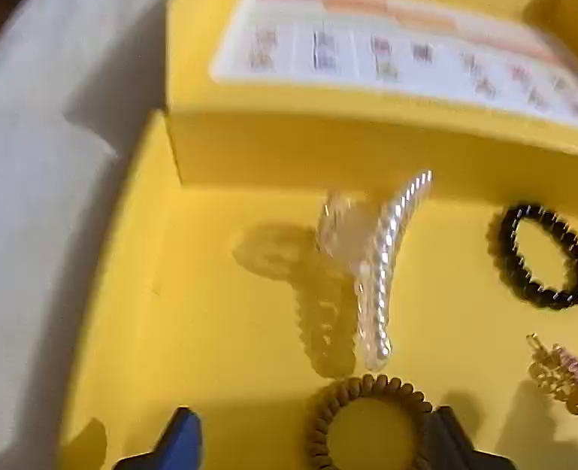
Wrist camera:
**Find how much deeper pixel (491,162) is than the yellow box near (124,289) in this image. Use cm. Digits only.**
5.5

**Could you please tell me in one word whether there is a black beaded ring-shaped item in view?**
Yes

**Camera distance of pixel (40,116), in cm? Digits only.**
27.6

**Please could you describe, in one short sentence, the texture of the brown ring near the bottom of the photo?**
It has a ridged, coiled texture.

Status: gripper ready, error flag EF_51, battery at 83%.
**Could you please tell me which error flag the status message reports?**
Error flag EF_51

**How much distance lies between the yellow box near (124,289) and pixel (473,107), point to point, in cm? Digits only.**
20.1

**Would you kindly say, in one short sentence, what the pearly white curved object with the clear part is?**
It looks like a hair claw clip.

